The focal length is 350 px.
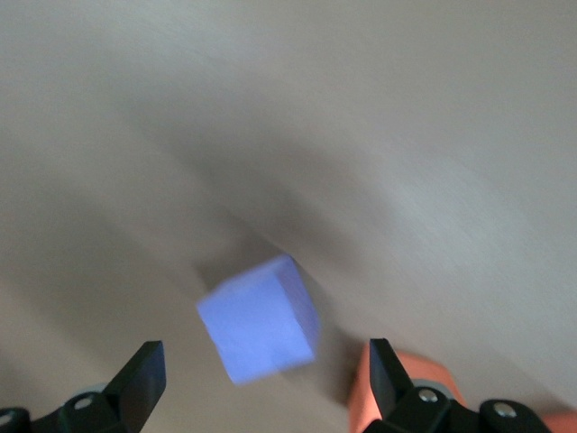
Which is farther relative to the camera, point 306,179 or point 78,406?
point 306,179

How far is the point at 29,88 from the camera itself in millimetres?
297

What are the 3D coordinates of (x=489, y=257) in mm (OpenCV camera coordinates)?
(144, 28, 250)

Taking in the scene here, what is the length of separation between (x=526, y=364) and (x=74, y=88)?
416 mm

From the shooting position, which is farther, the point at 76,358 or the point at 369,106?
the point at 76,358

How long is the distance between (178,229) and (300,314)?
12.5 cm

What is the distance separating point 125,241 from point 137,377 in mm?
197

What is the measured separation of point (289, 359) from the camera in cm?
22.3

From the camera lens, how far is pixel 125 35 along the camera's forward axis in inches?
10.94

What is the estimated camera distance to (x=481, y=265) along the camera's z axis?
0.251 meters

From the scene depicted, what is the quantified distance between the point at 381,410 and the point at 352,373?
6.17 inches

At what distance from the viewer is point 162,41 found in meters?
0.273

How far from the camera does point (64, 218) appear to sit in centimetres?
30.4

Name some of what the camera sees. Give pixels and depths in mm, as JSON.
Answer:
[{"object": "orange block", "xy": [363, 402], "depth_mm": 233}]

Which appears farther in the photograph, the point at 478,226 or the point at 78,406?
the point at 478,226

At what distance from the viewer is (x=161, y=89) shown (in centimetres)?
27.7

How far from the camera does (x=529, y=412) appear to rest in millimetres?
95

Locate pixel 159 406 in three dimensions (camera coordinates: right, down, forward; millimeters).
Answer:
(-117, 167, 307)
